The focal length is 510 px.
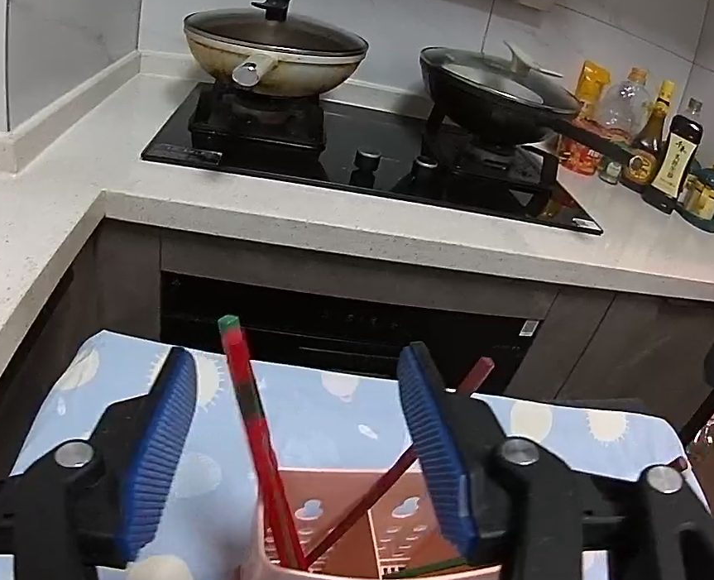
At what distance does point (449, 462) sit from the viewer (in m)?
0.085

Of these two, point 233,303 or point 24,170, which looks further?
point 233,303

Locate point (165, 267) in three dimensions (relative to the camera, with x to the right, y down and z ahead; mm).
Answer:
(-259, -27, 660)

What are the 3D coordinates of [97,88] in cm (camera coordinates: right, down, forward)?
(-46.1, -35.2, 77.1)

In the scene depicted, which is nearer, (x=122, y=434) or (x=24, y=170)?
(x=122, y=434)

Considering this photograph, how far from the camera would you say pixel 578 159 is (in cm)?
106.3

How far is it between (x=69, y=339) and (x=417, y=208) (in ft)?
1.647

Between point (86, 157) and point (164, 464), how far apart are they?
67.0 centimetres

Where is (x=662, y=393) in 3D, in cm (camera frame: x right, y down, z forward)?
(68.0, 24.8, 97.1)

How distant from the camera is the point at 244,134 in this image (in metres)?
0.776

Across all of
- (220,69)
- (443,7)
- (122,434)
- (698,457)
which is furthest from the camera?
(698,457)

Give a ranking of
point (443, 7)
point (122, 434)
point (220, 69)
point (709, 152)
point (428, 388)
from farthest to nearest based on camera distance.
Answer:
point (709, 152) → point (443, 7) → point (220, 69) → point (428, 388) → point (122, 434)

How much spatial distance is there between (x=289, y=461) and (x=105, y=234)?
410 millimetres

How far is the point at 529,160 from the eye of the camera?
941mm

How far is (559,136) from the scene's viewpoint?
109.2 centimetres

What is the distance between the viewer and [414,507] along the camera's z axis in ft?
0.953

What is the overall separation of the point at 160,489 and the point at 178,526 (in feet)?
0.965

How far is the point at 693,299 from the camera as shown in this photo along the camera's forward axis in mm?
788

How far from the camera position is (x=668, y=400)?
0.995 meters

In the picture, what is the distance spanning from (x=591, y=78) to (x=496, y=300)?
2.385 feet

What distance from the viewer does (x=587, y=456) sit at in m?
0.482

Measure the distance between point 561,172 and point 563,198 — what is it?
209mm

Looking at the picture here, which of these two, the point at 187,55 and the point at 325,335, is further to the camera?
the point at 187,55
